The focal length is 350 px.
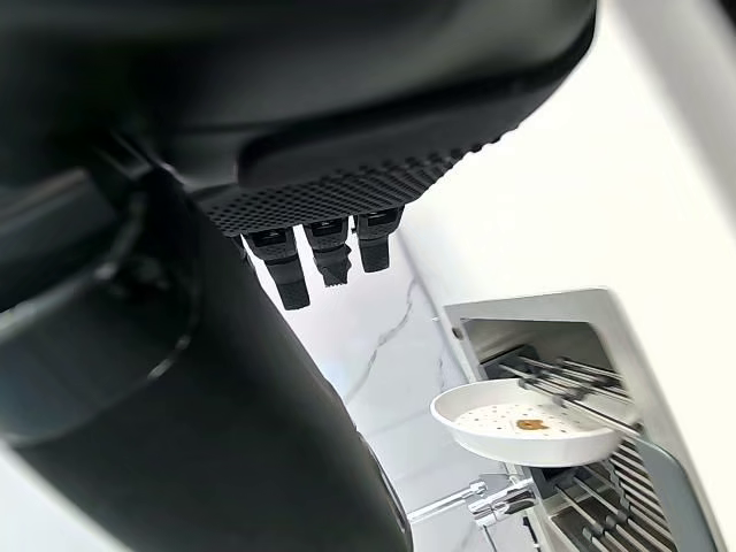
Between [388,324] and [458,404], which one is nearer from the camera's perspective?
[458,404]

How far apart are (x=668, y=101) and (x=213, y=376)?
9.02 inches

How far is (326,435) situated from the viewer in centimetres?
7.0

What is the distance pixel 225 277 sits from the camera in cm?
5.9

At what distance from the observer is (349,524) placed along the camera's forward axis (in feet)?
0.233

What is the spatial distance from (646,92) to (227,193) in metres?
0.204

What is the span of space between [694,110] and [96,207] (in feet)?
0.755

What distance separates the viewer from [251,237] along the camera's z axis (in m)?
0.110

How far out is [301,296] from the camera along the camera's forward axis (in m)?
0.175

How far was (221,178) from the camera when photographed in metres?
0.064

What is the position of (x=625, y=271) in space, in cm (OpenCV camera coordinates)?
(15.7, -0.9, 21.1)

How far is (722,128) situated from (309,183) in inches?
7.86

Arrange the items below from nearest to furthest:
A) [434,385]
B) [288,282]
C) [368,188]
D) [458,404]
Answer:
[368,188] < [288,282] < [458,404] < [434,385]

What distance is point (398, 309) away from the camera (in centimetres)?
66.6

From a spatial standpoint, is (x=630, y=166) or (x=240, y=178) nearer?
(x=240, y=178)

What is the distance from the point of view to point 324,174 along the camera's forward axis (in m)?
0.070

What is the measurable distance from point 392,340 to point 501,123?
0.615m

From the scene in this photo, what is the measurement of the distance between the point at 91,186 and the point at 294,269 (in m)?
0.115

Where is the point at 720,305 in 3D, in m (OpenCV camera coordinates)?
(0.171, 0.009, 0.166)

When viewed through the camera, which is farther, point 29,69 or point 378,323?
point 378,323

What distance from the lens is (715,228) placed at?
16.0 cm

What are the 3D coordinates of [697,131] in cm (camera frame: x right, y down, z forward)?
(15.3, -7.2, 15.8)

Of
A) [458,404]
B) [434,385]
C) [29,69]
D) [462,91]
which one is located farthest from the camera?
[434,385]
